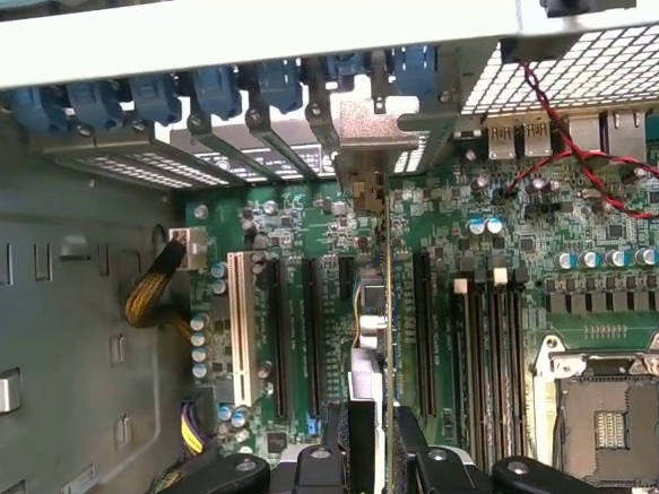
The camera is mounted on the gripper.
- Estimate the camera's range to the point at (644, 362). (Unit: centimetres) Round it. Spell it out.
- Twenty-three centimetres.
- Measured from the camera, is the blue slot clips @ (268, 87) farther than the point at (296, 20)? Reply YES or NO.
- YES.
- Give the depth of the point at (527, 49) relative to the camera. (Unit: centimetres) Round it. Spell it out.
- Eleven centimetres.
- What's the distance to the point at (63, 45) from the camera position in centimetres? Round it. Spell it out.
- Eleven centimetres.
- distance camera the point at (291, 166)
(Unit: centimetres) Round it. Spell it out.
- Twenty-one centimetres.
